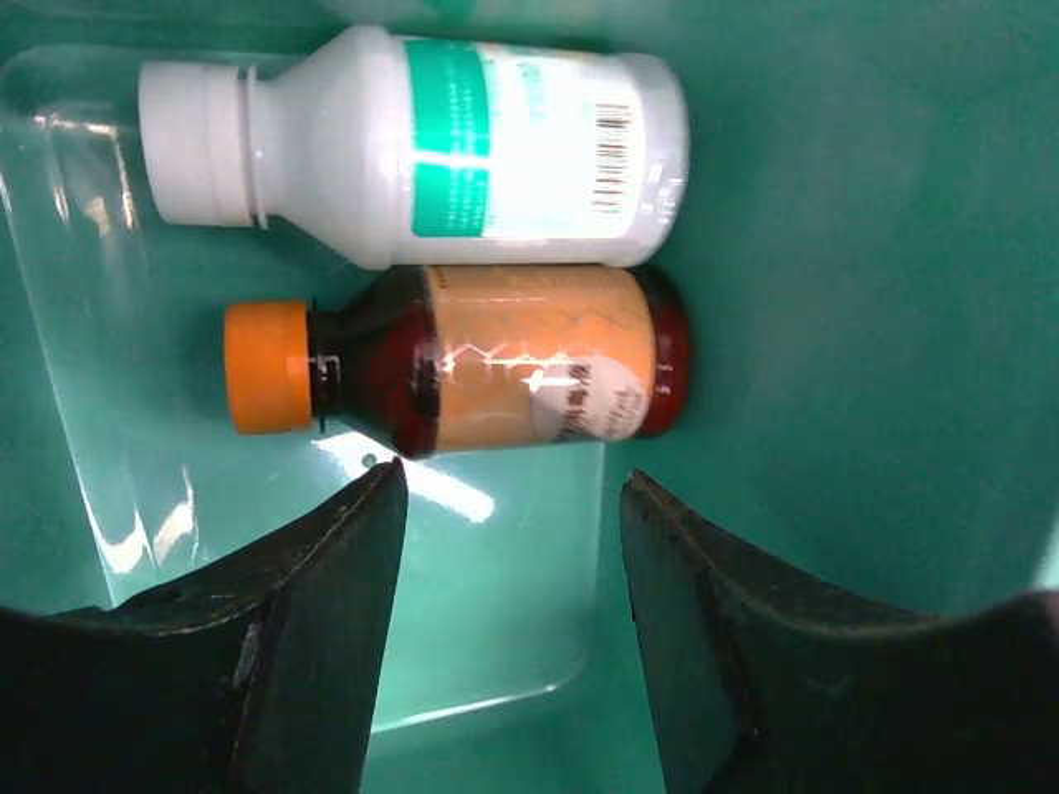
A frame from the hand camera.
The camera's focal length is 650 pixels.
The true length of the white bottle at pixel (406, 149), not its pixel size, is 107 mm.
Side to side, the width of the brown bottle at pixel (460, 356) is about 40 mm.
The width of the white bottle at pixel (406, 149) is 43 mm.
